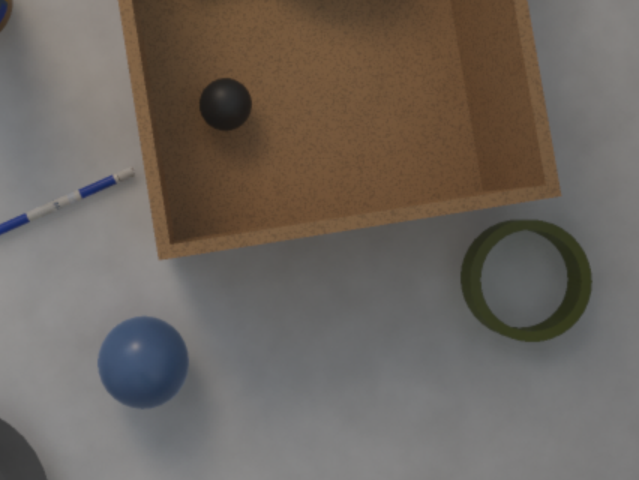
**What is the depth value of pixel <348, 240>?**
65.8 cm

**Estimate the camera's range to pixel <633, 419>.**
69.4 cm

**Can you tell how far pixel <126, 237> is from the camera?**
63.3 cm

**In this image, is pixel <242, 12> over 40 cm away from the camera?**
Yep

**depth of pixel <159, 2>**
63.0 cm

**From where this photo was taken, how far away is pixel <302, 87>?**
64.7 cm

